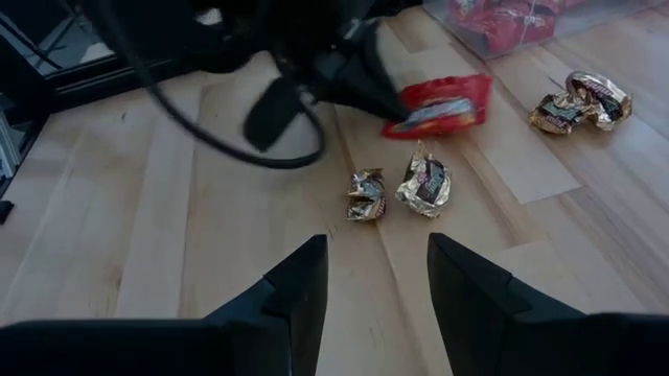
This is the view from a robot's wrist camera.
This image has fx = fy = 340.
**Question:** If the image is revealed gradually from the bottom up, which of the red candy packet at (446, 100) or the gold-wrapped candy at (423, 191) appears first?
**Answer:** the gold-wrapped candy

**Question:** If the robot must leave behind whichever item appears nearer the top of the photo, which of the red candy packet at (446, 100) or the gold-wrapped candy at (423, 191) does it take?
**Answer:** the gold-wrapped candy

